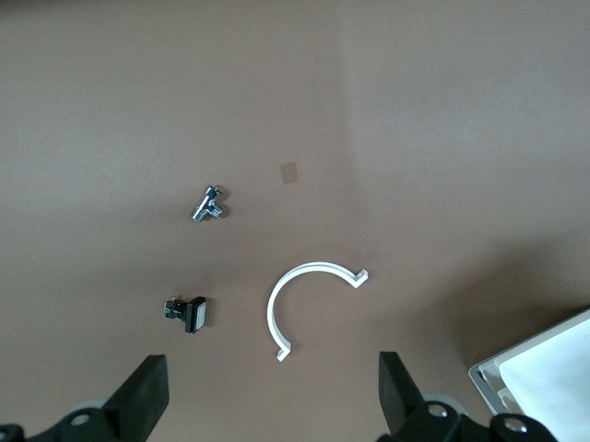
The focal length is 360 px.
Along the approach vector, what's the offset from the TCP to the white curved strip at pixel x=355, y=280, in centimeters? approx. 37.6cm
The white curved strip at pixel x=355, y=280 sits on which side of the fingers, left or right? right
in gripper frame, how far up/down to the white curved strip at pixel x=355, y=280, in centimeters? 5.5cm down
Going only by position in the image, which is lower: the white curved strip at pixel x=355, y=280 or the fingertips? the fingertips
